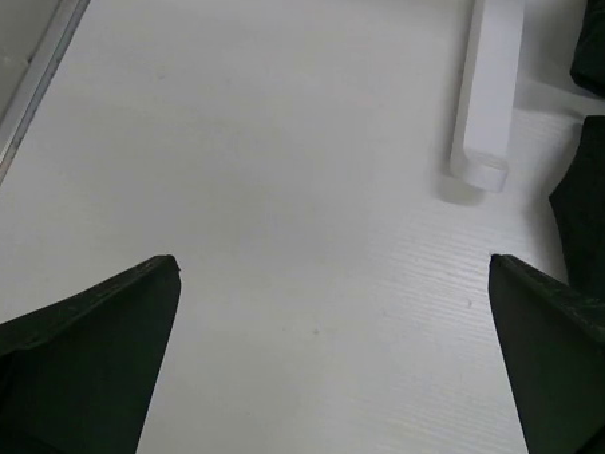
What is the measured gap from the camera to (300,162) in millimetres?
318

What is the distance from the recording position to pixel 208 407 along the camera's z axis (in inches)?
11.20

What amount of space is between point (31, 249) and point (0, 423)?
24.6cm

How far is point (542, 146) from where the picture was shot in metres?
0.324

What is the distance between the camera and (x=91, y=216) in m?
0.309

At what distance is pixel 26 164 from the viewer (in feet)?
1.035

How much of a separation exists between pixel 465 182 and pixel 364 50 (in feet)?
0.359

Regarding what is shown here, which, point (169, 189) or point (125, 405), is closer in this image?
point (125, 405)

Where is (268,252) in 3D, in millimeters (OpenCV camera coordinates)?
(-19, 14, 305)

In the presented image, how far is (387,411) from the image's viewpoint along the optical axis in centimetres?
28.4

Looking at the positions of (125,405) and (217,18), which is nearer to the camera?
(125,405)

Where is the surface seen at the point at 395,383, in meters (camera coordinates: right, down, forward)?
(0.052, 0.086, 0.288)

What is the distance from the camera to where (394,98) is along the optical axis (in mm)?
330

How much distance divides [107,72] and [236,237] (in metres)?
0.133

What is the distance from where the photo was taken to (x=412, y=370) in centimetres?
28.9

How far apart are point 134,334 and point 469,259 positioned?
22.6 cm

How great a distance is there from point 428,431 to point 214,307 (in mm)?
135

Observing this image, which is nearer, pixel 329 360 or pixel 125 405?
pixel 125 405

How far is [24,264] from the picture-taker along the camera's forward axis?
0.302 m

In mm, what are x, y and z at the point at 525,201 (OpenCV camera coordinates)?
(139, -16, 314)

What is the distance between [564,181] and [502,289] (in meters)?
0.196
